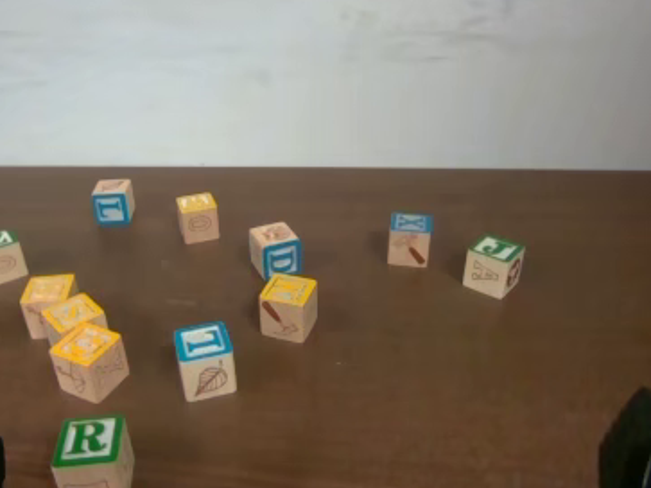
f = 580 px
the block near (94,444) distance (gripper tips): 21 cm
sideways alignment to the cube near (201,339): 4 cm left
the cube near (201,339) approach depth from the fingertips: 21 cm
